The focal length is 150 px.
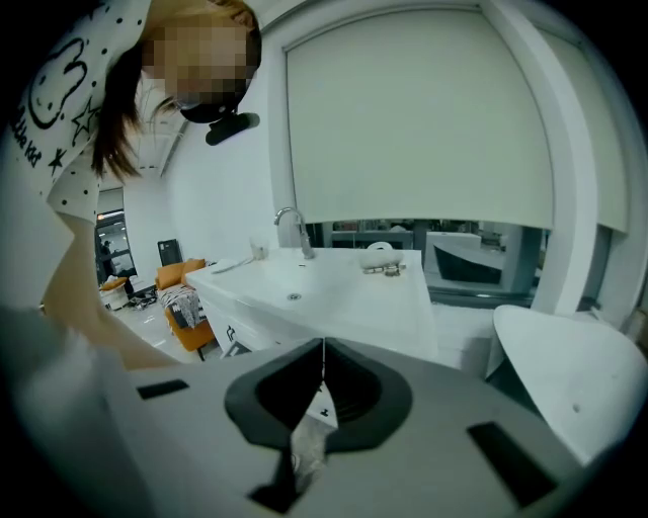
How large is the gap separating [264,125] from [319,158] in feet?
1.373

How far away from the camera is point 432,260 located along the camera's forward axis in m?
1.378

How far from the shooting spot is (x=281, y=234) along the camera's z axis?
0.957m

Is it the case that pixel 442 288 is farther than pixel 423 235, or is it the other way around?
pixel 442 288

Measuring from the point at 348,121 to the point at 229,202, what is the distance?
1.036 metres

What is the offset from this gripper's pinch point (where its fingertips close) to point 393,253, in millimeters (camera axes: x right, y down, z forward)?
(232, -73, 376)

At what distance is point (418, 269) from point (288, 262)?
0.592 meters

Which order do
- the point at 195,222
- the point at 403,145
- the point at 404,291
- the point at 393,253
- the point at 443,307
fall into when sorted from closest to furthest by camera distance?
1. the point at 404,291
2. the point at 393,253
3. the point at 403,145
4. the point at 443,307
5. the point at 195,222

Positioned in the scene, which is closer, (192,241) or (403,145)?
(403,145)

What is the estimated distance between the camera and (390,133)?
0.605 m

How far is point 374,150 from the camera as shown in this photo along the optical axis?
673 millimetres

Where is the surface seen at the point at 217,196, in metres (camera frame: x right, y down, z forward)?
(-0.974, -0.563, 1.147)

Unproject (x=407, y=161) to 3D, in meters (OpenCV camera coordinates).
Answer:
(0.398, -0.478, 0.617)

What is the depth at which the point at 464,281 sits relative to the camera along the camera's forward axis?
3.388 feet

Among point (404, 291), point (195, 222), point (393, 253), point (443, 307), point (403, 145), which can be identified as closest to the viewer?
point (404, 291)

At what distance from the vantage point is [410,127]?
21.73 inches

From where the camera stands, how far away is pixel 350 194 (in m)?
0.809

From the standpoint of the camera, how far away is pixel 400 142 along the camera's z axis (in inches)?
23.64

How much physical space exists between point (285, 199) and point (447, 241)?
152.8cm

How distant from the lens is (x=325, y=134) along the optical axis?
75.8 cm

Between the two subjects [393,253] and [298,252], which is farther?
[298,252]

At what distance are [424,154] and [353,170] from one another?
0.371 meters

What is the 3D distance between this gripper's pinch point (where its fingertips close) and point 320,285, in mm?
453

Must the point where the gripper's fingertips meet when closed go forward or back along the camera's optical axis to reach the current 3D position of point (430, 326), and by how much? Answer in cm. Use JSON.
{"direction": "forward", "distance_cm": 10.8}

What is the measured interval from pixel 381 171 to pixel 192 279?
1.036 meters

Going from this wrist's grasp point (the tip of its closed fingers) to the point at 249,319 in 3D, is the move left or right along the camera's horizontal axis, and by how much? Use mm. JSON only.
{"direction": "left", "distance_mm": 185}

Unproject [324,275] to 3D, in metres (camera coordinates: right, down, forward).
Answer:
(-0.005, 0.066, 0.606)
